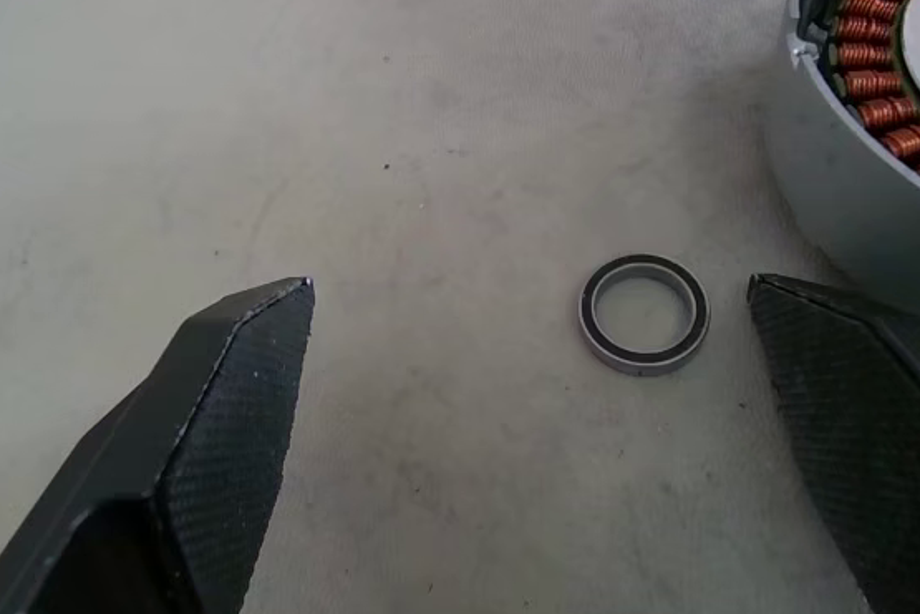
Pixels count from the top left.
What's the depth to the washer at (645, 266)? Round it. Say it as you would aloud.
Eleven centimetres

Would you mind estimating how wide the washer at (645, 266) is? Round it. Say it as you would aloud.
Two centimetres

